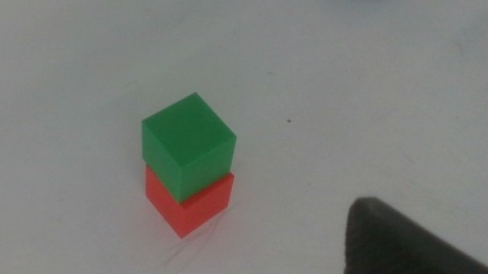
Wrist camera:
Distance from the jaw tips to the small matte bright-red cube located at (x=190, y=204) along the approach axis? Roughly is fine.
28 centimetres
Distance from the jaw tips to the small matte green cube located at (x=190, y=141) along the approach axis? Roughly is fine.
27 centimetres
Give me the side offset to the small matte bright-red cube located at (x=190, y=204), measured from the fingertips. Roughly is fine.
right 2 centimetres
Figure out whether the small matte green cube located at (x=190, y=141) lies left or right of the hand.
right
